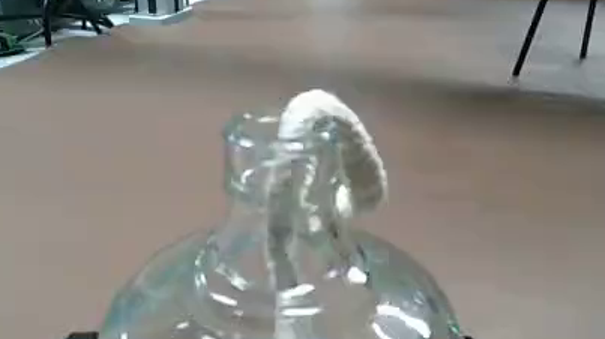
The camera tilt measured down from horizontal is 25°.
